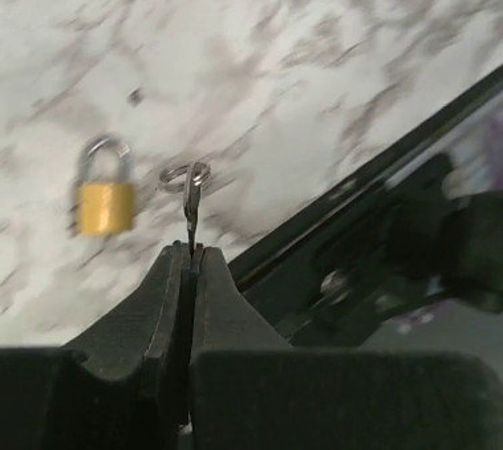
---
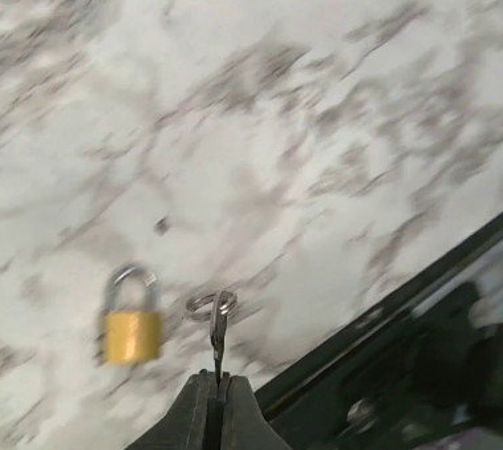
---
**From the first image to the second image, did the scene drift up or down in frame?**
down

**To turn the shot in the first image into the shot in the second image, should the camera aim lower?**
no

